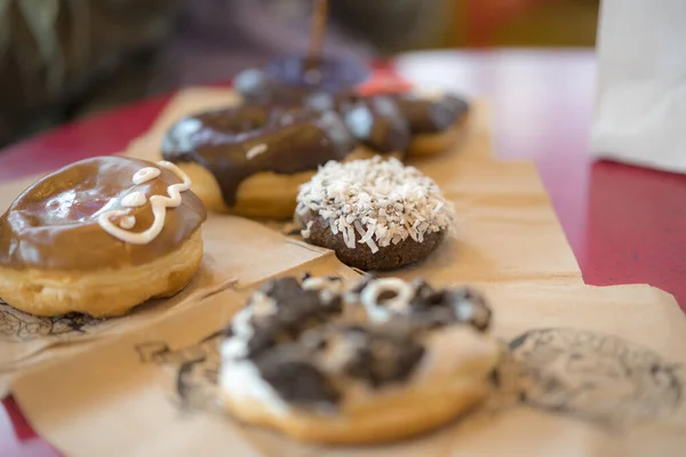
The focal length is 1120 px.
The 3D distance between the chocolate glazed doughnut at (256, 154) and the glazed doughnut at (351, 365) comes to 200 mm.
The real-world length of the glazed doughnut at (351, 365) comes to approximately 100 mm.
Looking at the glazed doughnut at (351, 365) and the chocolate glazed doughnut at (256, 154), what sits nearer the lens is the glazed doughnut.
